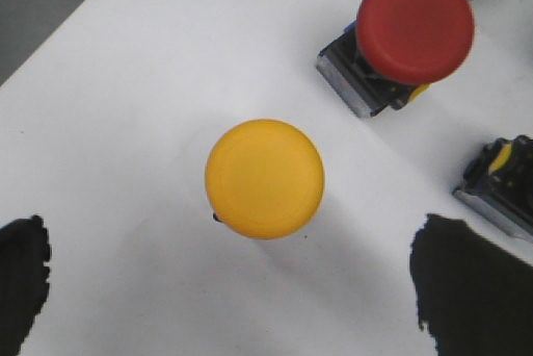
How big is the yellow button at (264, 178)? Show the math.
Real size ≈ 3.8 cm
Edges: (264, 120), (264, 238)
Size in pixels = 238 - 120 = 118 px
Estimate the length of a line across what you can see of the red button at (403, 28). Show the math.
Real size ≈ 3.8 cm
Edges: (355, 28), (473, 28)
Size in pixels = 473 - 355 = 118 px
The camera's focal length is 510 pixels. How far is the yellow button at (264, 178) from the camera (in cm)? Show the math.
Depth = focal length · real size / size in pixels = 510 · 3.8 / 118 = 16.4 cm
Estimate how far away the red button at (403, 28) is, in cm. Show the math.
Depth = focal length · real size / size in pixels = 510 · 3.8 / 118 = 16.4 cm
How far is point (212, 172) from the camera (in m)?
0.162
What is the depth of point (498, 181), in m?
0.195
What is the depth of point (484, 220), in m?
0.232
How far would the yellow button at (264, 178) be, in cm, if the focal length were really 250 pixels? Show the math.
Depth = focal length · real size / size in pixels = 250 · 3.8 / 118 = 8.1 cm
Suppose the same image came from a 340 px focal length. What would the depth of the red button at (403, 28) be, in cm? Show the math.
Depth = focal length · real size / size in pixels = 340 · 3.8 / 118 = 10.9 cm
